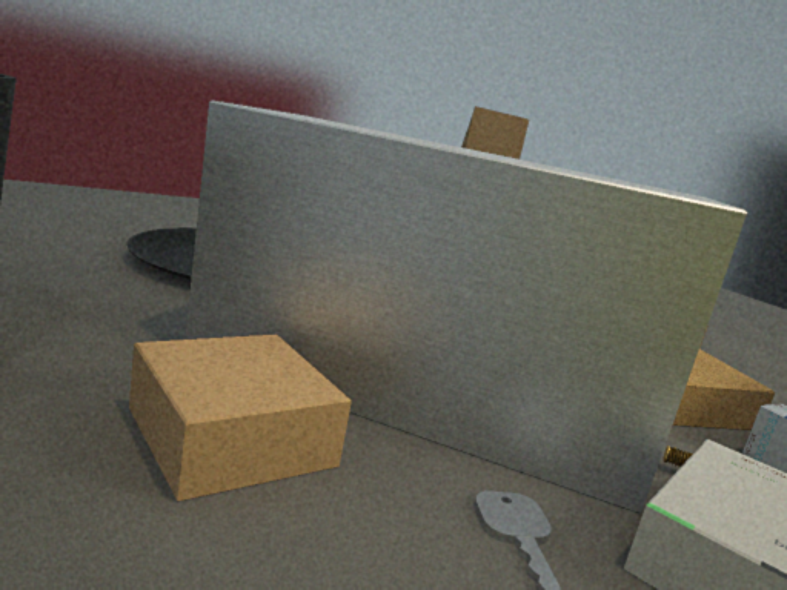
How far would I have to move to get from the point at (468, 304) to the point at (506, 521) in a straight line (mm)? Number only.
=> 81
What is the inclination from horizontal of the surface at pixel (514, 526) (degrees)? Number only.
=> 0
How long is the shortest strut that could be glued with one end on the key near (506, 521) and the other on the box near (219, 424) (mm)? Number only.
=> 51
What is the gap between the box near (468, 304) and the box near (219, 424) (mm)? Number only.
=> 6
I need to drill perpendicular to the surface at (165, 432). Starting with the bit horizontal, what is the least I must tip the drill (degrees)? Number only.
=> 0
